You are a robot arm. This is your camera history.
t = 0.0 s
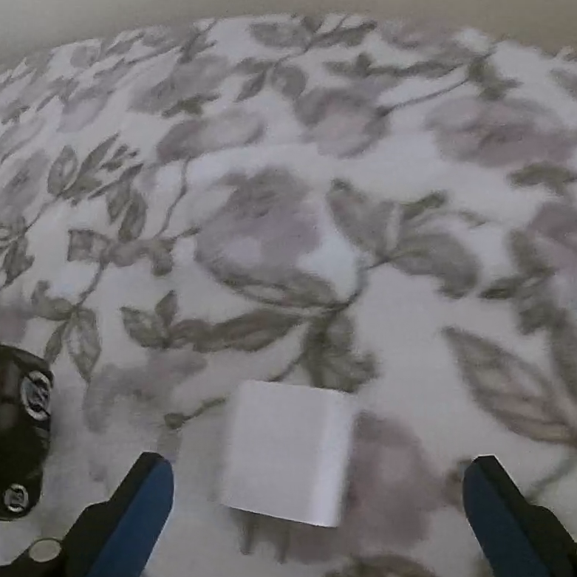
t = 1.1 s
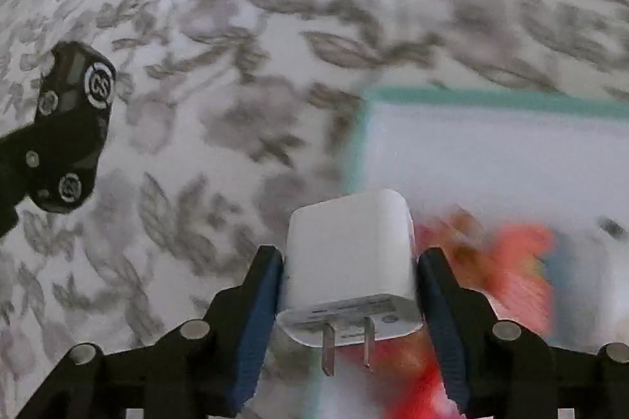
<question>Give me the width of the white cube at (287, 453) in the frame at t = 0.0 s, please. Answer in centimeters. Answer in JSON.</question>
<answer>{"answer_cm": 4.0}</answer>
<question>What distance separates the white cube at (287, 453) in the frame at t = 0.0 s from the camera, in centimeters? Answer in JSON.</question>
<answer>{"answer_cm": 13.3}</answer>
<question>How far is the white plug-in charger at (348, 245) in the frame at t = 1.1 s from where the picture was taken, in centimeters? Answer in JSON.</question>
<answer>{"answer_cm": 11.1}</answer>
